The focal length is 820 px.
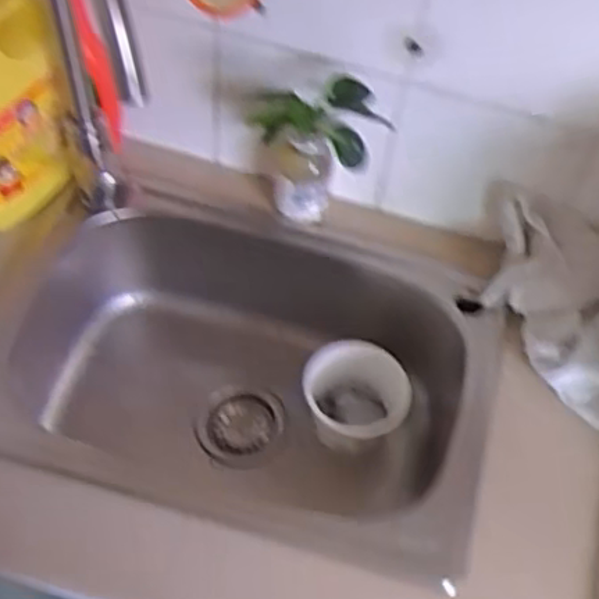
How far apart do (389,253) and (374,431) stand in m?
0.20

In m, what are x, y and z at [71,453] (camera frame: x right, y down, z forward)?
(-0.212, 0.144, 0.761)

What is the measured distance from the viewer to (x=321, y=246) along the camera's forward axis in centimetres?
93.9

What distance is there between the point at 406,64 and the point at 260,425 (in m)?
0.45

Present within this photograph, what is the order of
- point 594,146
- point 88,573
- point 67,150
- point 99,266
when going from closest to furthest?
point 88,573
point 594,146
point 67,150
point 99,266

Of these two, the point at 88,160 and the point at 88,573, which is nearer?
the point at 88,573

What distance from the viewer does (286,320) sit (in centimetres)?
103.4

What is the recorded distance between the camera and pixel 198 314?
103.9 centimetres

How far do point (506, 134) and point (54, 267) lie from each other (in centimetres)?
53.2

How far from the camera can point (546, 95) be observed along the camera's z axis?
2.763ft

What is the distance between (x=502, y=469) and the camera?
797mm

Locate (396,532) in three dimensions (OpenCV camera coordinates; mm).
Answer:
(89, 214, 736)

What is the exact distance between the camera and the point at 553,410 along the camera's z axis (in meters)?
0.84

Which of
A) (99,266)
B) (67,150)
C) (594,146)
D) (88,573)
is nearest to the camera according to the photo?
(88,573)

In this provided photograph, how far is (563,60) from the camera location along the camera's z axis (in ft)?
2.62

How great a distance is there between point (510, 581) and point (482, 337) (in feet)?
0.89

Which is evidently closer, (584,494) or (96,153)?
(584,494)

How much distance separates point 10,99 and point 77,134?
0.08 meters

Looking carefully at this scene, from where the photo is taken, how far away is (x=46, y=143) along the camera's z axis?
2.924ft

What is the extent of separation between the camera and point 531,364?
85.3 cm

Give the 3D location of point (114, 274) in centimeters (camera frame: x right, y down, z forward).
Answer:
(-22.7, -3.0, 102.2)

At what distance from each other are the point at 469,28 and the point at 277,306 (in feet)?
1.32

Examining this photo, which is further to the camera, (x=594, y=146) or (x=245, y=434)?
(x=245, y=434)
